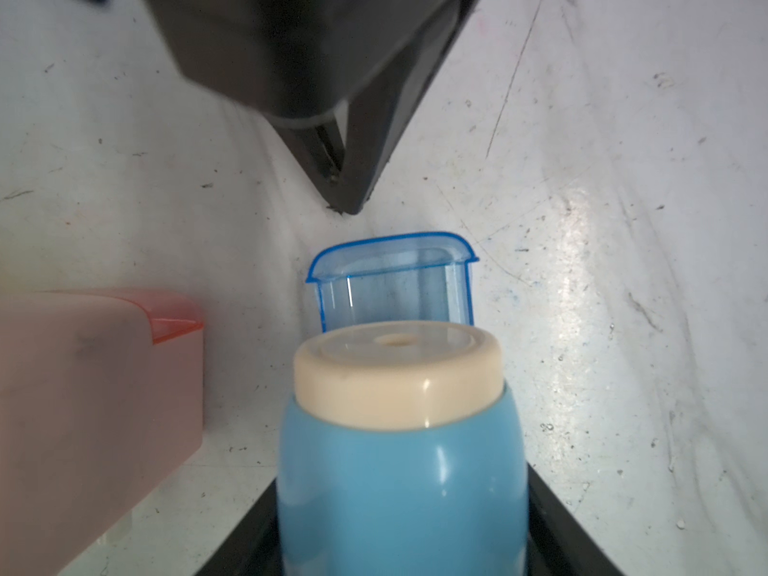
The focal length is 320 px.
fingertips → the pink sharpener near x=43, y=399 = 0.088 metres.
